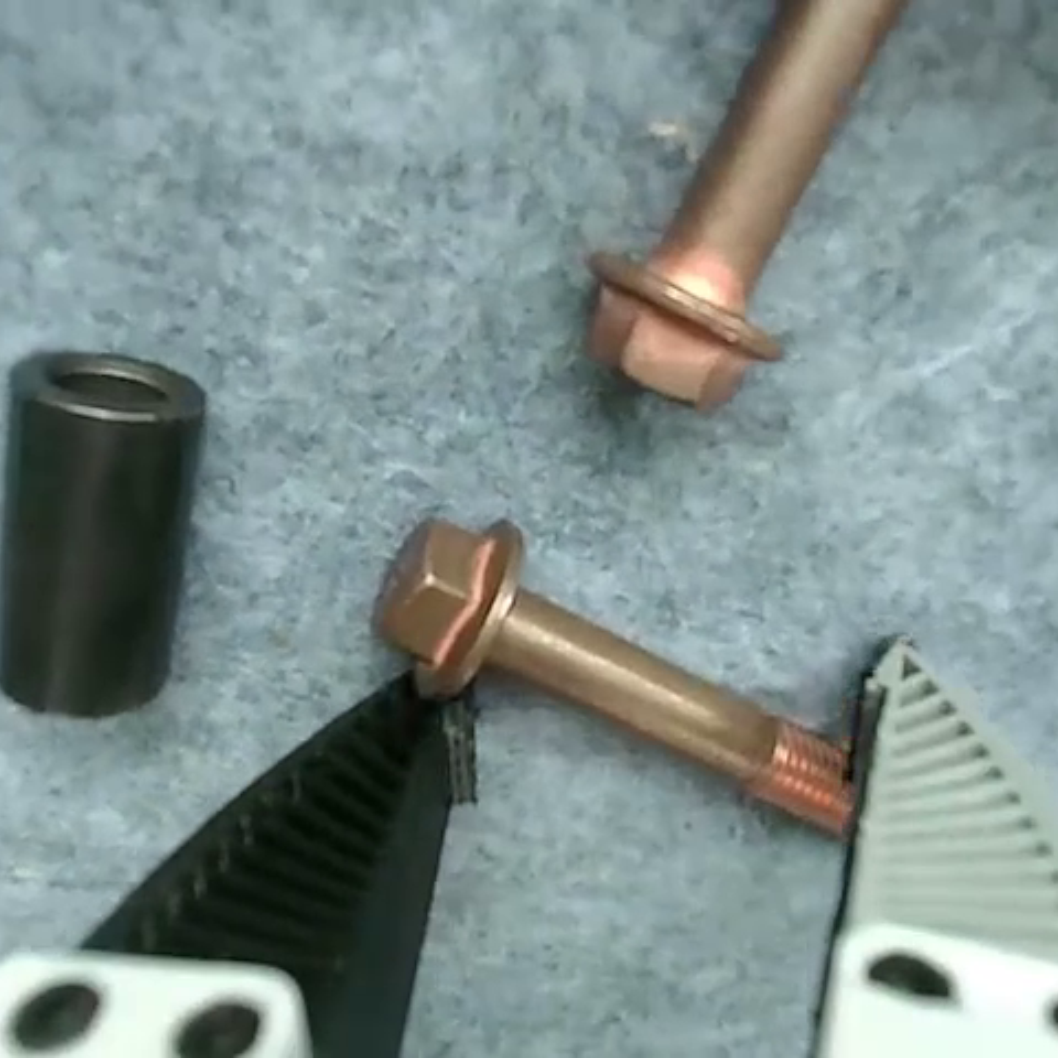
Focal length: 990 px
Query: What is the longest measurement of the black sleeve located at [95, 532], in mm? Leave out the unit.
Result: 37
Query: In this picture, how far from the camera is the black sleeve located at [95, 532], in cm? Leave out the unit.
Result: 9.4
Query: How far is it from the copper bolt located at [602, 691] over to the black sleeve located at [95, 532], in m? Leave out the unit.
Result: 0.055
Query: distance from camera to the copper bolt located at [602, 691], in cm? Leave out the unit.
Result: 11.1
